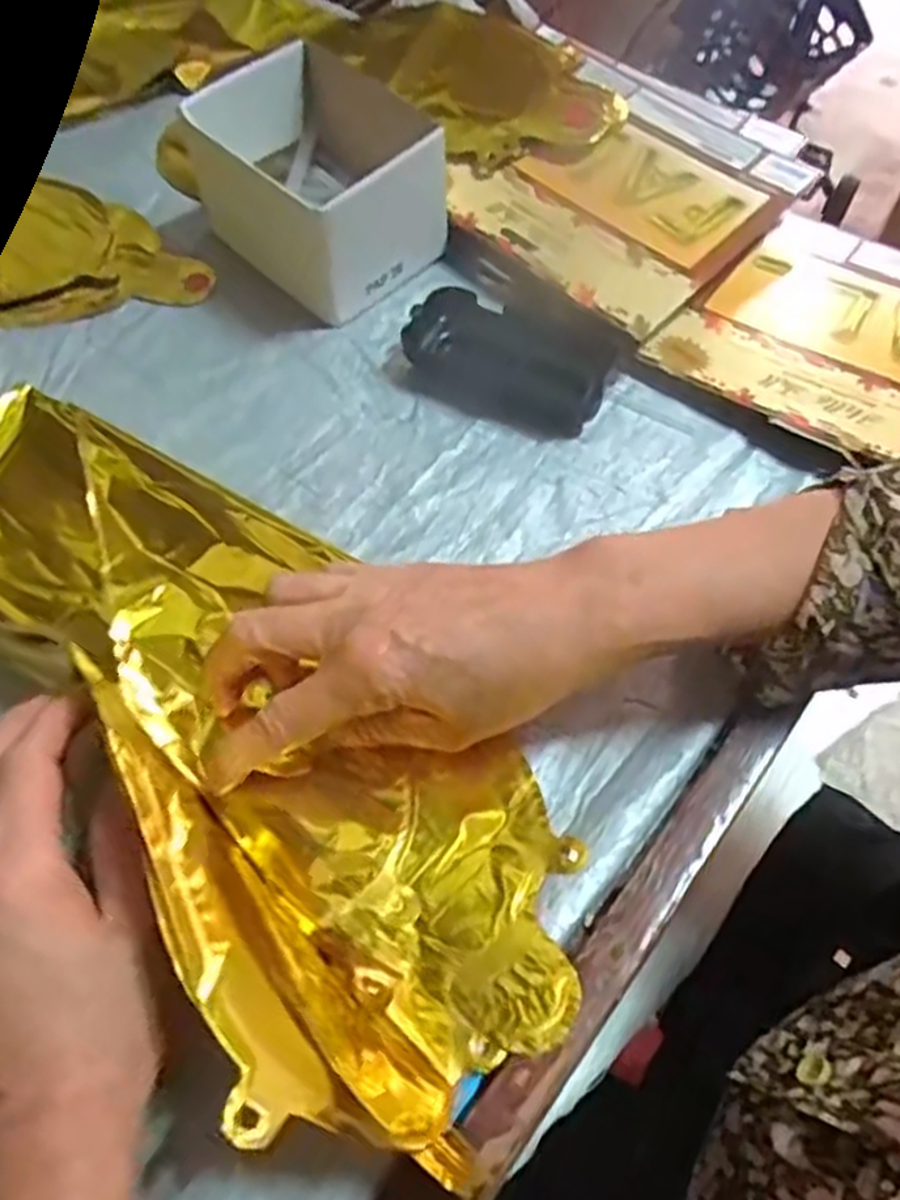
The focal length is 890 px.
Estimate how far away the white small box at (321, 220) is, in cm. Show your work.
Opposite edges: (203, 87), (427, 267)
Physical span ≈ 16.1 cm
Apparent span = sqrt((427 - 203)^2 + (267 - 87)^2) = 287 px
Depth = focal length * physical span / apparent span = 890 * 16.1 / 287 = 49.9 cm
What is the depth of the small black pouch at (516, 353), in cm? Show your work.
Opposite edges: (409, 319), (599, 410)
Physical span ≈ 11.2 cm
Apparent span = sqrt((599 - 409)^2 + (410 - 319)^2) = 211 px
Depth = focal length * physical span / apparent span = 890 * 11.2 / 211 = 47.2 cm
